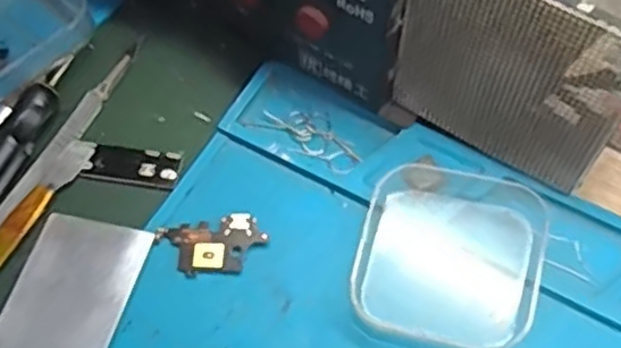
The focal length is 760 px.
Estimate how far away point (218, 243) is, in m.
0.284
